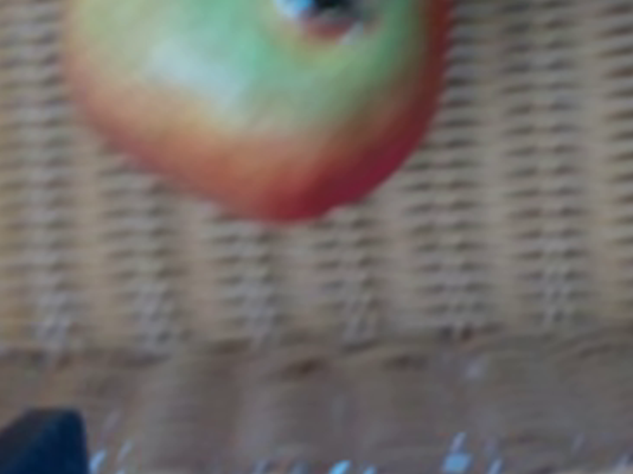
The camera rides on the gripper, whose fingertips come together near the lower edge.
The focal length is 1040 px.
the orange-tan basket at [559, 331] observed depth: 26cm
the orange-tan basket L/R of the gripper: right
